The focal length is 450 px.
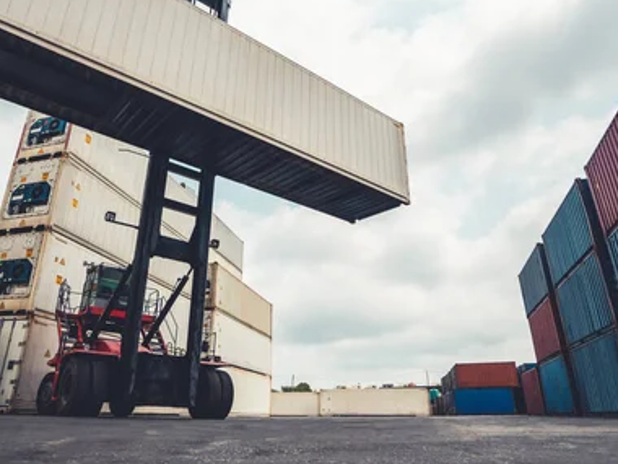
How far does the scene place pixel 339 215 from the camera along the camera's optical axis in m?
13.5

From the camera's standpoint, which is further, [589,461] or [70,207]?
[70,207]

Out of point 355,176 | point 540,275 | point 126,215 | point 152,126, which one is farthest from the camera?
point 540,275

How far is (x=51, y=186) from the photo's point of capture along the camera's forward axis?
40.0ft

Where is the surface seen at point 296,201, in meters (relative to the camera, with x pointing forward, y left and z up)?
(12.58, 0.39, 0.91)

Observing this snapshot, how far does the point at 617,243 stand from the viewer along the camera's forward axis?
40.5ft

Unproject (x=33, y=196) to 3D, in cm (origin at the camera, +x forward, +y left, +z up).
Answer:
(1214, 781, 103)

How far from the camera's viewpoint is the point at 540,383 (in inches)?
859

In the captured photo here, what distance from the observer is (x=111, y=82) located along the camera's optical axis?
796cm

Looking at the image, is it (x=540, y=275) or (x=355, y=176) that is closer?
(x=355, y=176)

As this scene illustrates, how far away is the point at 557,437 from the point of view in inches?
196

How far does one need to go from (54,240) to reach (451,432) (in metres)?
10.7

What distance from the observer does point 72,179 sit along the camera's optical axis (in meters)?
12.5

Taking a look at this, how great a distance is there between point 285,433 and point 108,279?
21.2ft

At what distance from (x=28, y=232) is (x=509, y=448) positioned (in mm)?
12365

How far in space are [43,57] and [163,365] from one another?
6.38 metres

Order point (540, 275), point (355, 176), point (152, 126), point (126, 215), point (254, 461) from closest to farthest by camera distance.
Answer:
point (254, 461) → point (152, 126) → point (355, 176) → point (126, 215) → point (540, 275)

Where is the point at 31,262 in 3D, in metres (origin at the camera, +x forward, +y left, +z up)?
(11.42, 7.31, -0.79)

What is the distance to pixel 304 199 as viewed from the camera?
1251 cm

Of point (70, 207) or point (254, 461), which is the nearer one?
point (254, 461)

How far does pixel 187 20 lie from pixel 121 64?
214 cm

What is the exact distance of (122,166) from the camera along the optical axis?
49.9 ft

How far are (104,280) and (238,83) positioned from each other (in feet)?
17.6
